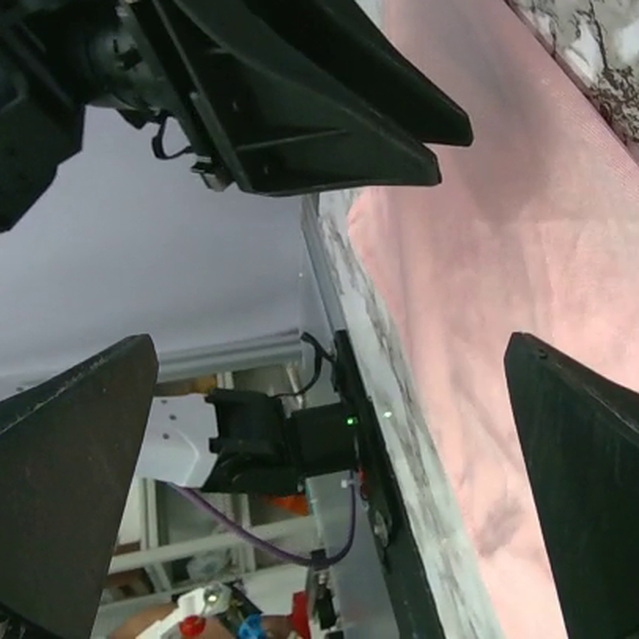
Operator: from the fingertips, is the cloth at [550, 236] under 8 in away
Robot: yes
